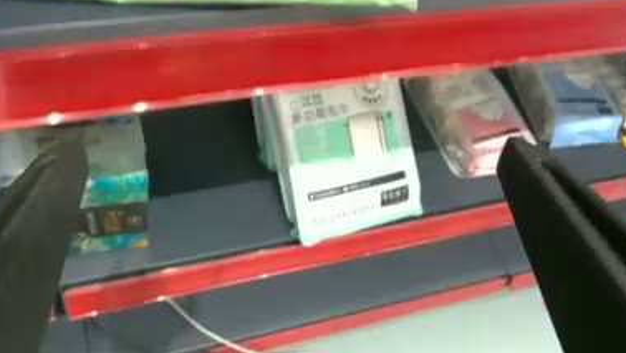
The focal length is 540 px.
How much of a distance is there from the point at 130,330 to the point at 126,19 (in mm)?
810

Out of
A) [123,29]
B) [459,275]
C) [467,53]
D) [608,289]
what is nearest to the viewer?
[608,289]

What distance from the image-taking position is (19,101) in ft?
0.818

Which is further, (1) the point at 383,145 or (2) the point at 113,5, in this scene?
(1) the point at 383,145

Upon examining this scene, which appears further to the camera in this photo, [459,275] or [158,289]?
[459,275]

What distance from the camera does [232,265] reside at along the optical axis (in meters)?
0.669

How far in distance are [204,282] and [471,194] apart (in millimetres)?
391

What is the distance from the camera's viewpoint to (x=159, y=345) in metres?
0.953

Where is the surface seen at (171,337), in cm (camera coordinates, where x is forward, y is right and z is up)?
(96.6, -26.0, -29.4)

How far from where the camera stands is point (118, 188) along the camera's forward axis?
1.533 feet

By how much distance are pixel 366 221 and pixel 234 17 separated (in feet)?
1.511

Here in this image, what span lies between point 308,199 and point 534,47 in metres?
0.352

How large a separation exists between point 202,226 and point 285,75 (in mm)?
402

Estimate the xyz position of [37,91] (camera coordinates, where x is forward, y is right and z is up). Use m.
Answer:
(0.250, -0.135, 0.041)

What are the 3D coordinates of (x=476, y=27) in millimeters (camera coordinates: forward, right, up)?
(340, 97, 90)

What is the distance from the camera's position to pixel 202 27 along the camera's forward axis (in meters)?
0.270

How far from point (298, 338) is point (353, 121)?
54.6 centimetres

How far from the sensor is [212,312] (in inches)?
39.32

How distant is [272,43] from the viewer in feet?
0.947

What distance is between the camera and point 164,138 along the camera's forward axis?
27.50 inches

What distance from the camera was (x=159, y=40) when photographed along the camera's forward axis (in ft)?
0.865

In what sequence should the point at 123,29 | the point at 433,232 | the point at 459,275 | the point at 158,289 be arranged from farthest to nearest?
1. the point at 459,275
2. the point at 433,232
3. the point at 158,289
4. the point at 123,29

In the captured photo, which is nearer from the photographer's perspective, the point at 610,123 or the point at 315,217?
the point at 315,217
